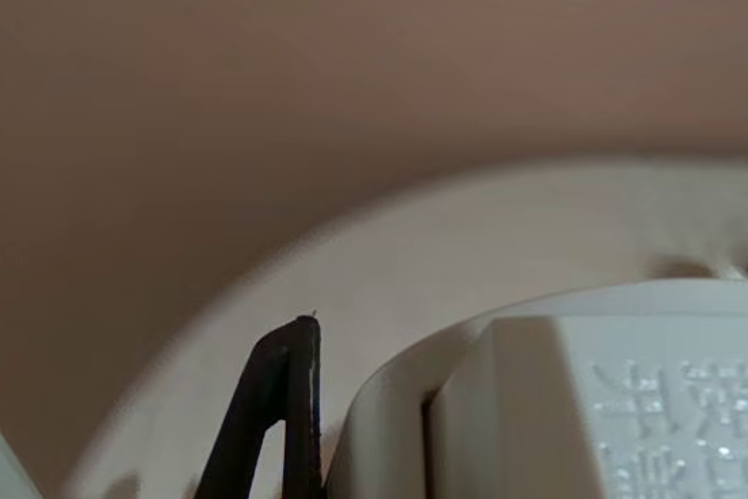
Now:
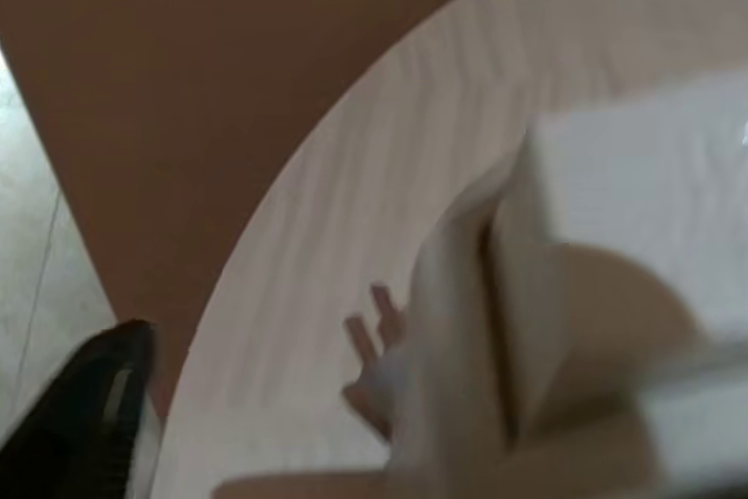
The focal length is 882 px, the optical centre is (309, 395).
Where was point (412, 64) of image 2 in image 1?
[207, 345]
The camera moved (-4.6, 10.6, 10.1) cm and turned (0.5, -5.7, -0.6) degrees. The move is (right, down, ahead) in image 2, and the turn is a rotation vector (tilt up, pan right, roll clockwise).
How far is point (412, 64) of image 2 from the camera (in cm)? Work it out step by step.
In image 1: (207, 345)
Lens distortion: small
Corrected for the turn = (207, 345) rotated by (-0.5, 5.7, 0.6) degrees = (296, 352)
Parallax in y = 352 - 64 = 288 px
Pixels from centre = 352 - 395 = -43 px
Depth = (focal length × move down - pixels from centre × move ahead) / parallax = (882 × 10.6 - (-43) × 10.1) / 288 = (9349.2 - (-434.3)) / 288 = 9783.5 / 288 = 34.0 cm
